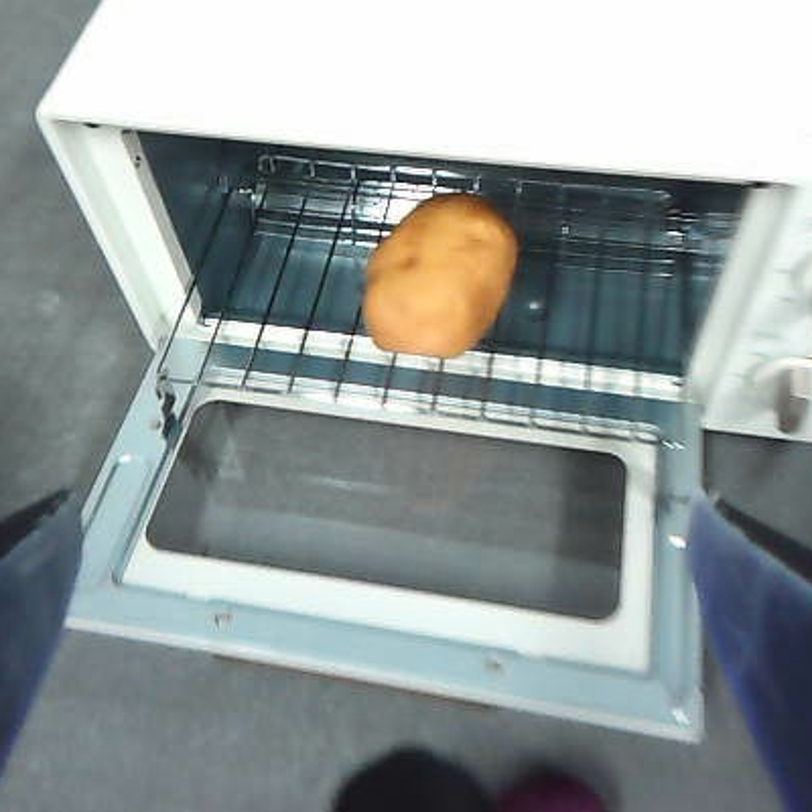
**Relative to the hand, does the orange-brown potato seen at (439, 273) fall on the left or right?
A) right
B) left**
A

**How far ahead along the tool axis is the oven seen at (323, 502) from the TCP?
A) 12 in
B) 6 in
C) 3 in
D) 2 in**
A

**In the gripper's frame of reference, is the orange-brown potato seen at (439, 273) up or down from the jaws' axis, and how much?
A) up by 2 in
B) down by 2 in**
B

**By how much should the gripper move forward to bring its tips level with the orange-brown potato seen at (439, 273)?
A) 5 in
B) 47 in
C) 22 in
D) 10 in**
D

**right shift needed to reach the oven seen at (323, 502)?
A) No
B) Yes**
A

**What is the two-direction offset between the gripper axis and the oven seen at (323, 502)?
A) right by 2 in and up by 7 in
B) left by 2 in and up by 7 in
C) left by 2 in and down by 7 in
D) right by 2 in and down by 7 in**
C

